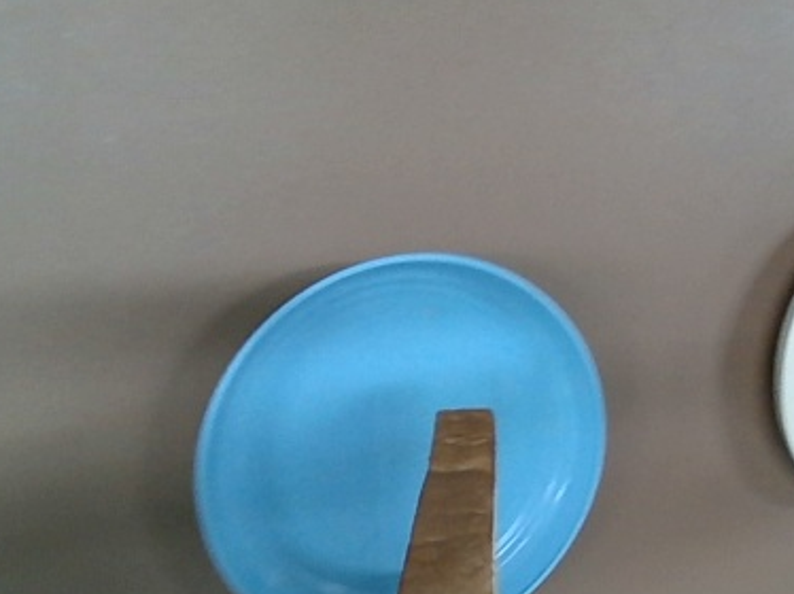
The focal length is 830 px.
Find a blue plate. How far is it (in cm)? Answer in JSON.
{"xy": [319, 425], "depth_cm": 38.4}
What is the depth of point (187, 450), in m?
0.368
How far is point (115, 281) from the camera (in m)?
0.340
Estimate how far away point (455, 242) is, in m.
0.395
